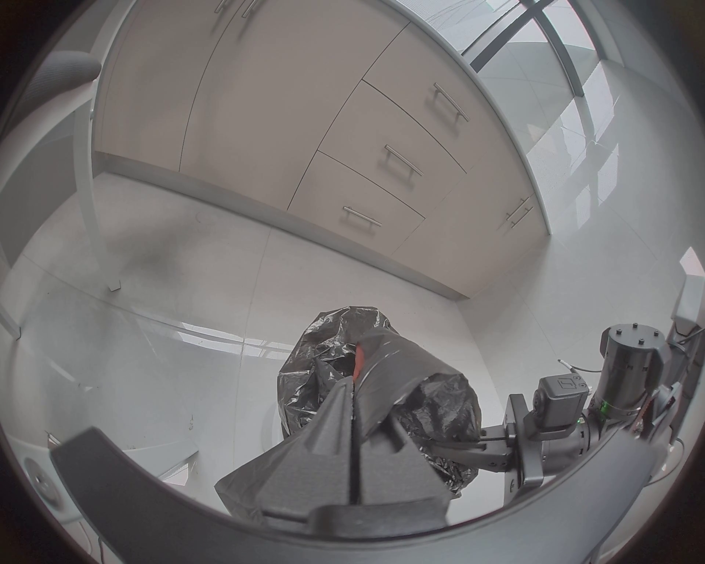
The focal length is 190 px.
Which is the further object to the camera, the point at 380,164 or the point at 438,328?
the point at 438,328

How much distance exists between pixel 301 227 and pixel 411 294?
63.1 cm

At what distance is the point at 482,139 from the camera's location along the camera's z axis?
44.2 centimetres

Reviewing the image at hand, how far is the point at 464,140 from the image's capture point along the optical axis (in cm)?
45.0

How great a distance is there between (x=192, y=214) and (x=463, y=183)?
0.927 meters

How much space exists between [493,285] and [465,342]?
421 millimetres

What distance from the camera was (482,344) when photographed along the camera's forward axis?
1.020 metres

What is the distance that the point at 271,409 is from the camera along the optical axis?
1.055ft

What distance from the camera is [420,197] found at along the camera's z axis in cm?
60.2

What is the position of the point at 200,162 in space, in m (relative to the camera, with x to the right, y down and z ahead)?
(-0.441, -0.351, 0.402)

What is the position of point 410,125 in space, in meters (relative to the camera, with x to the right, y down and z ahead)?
(0.163, -0.436, 0.422)

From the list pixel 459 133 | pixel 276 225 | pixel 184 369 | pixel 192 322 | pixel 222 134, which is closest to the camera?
pixel 184 369

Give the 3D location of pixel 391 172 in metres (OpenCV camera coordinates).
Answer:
(0.123, -0.339, 0.529)

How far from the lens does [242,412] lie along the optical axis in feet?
0.940

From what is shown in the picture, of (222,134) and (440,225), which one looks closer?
(222,134)

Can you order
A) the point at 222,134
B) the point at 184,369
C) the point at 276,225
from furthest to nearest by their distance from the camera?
the point at 276,225 → the point at 222,134 → the point at 184,369

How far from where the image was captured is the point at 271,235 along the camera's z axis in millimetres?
650

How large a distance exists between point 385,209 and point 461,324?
921mm

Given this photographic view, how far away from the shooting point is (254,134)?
0.391 meters

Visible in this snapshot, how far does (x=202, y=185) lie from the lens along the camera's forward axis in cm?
49.5

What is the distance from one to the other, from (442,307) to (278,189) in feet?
3.460

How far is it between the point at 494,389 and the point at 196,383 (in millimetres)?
1345

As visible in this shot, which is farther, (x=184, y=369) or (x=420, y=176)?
(x=420, y=176)
